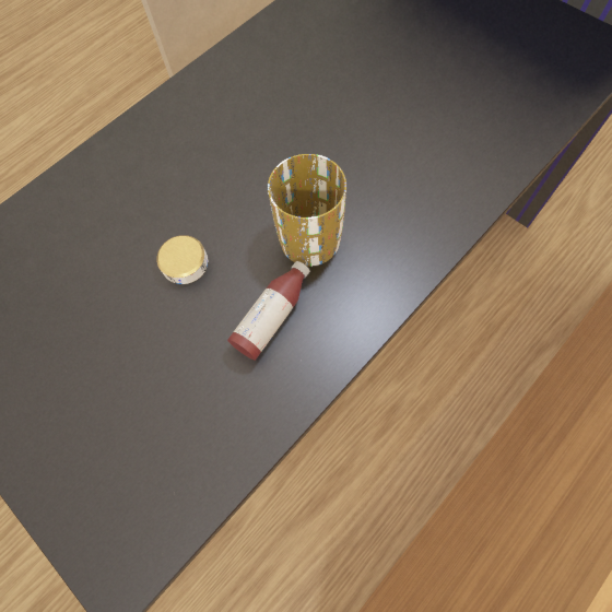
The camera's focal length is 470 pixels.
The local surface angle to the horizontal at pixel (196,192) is 0°.
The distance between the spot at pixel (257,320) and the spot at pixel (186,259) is 18 centimetres.
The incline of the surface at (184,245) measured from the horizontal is 0°.
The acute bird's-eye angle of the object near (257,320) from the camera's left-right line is 57°.
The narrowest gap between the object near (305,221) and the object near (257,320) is 1 centimetre.
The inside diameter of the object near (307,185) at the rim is 12 centimetres.
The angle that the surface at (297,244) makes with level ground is 88°.
